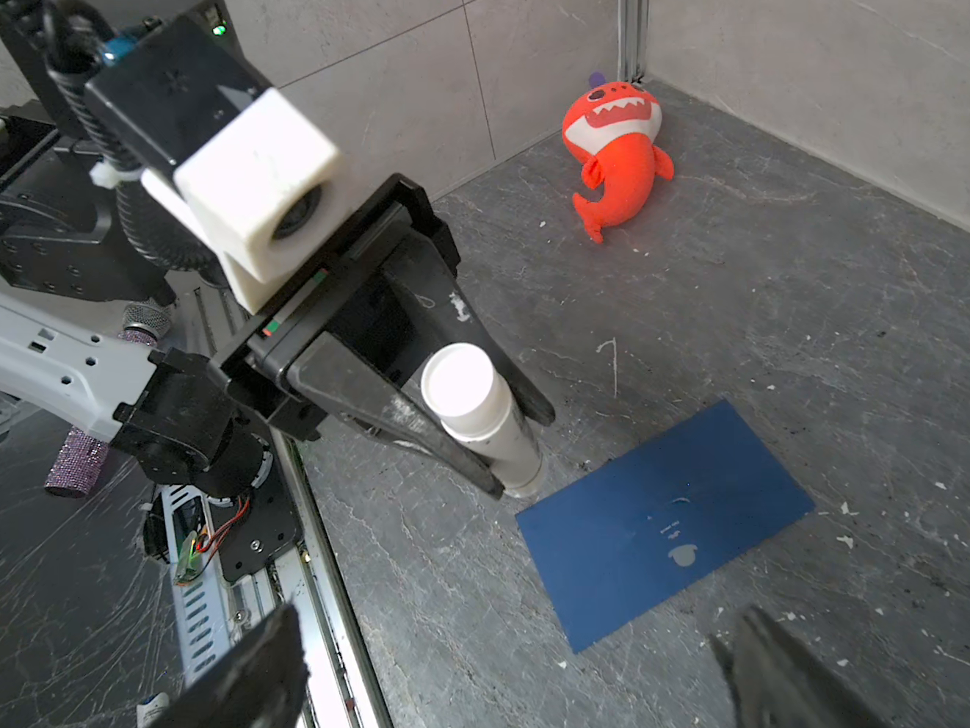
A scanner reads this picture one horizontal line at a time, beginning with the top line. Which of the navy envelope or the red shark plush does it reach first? The red shark plush
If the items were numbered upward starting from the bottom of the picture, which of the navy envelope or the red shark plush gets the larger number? The red shark plush
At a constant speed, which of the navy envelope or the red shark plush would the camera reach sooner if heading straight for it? The navy envelope
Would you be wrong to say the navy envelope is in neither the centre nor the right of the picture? Yes
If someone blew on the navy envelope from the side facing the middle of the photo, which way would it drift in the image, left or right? Right
